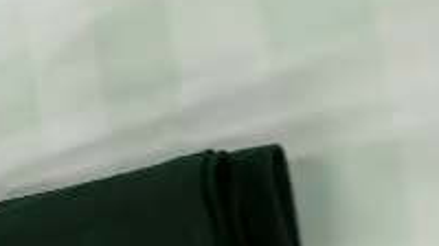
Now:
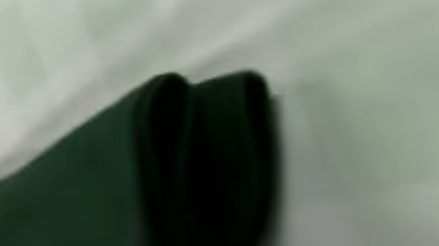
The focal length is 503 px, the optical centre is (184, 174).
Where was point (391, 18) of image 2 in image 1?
[381, 151]
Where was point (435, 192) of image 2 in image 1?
out of view
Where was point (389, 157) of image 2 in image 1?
[366, 239]
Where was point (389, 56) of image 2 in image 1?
[376, 174]
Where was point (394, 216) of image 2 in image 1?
out of view
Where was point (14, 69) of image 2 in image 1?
[36, 123]
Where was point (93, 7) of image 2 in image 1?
[142, 93]
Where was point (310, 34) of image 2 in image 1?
[324, 149]
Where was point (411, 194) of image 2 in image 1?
out of view
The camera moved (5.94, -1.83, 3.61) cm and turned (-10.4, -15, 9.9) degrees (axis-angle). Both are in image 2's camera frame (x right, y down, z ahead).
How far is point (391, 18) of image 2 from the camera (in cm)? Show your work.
In image 1: (381, 151)
Lens distortion: small
Without the rotation = (381, 151) rotated by (10.4, 15, -9.9) degrees = (547, -7)
Parallax in x = 547 - 391 = 156 px
Pixels from centre = 547 - 184 = 363 px
Depth = (focal length * move right - pixels from centre * move ahead) / parallax = (503 * 5.94 - 363 * 3.61) / 156 = (2987.82 - 1310.43) / 156 = 1677.39 / 156 = 10.8 cm
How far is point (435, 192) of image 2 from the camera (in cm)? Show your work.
In image 1: out of view, so can't triangulate
Depth by eye ~ 11.1 cm
